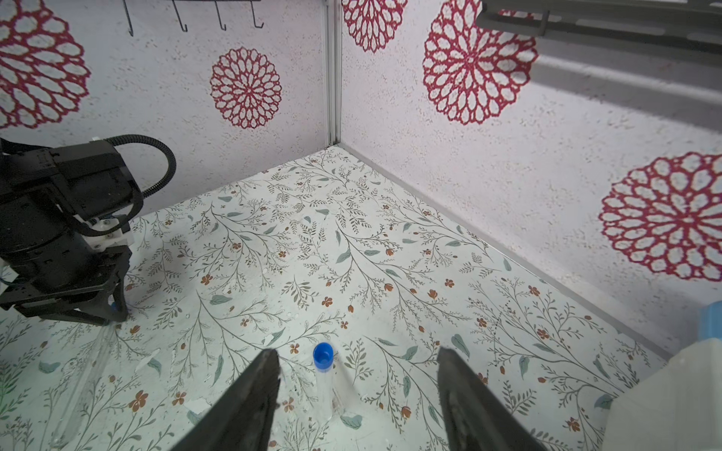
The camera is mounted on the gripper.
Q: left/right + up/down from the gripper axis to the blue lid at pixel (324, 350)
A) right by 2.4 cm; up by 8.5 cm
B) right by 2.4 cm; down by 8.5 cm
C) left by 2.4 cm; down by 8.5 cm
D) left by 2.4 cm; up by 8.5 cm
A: C
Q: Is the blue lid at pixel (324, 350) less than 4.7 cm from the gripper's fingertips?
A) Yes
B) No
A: B
